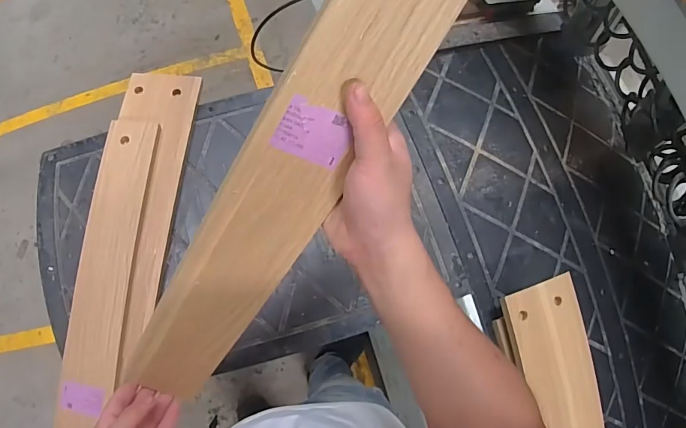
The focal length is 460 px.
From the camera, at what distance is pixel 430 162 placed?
698mm

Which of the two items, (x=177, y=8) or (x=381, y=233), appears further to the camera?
(x=177, y=8)

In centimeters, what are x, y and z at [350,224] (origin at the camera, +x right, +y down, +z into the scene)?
(0.5, 0.8, 32.0)

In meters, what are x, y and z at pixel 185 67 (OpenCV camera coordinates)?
(-0.576, -0.548, 1.581)

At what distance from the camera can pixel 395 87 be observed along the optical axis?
0.295 metres

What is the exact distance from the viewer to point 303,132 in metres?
0.301

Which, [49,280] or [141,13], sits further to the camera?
[141,13]

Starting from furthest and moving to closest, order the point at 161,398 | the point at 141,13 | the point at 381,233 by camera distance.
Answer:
the point at 141,13 → the point at 161,398 → the point at 381,233

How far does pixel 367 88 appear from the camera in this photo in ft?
0.953

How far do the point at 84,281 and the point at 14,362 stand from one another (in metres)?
1.034

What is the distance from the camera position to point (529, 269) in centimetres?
66.6

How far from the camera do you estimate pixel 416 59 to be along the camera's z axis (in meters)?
0.287

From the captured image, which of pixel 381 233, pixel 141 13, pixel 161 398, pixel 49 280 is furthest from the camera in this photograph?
pixel 141 13

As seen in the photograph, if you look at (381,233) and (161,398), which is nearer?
(381,233)

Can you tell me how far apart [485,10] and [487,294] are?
0.548 m

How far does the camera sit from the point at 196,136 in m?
0.654

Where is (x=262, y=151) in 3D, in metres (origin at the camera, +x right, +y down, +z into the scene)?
(-0.054, -0.042, 0.303)

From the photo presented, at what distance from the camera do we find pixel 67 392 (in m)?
0.493

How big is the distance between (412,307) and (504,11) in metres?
0.758

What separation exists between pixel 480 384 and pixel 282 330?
1.077 ft

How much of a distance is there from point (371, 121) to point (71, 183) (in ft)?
1.769

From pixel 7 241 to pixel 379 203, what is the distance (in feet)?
4.957

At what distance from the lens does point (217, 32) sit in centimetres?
166.8
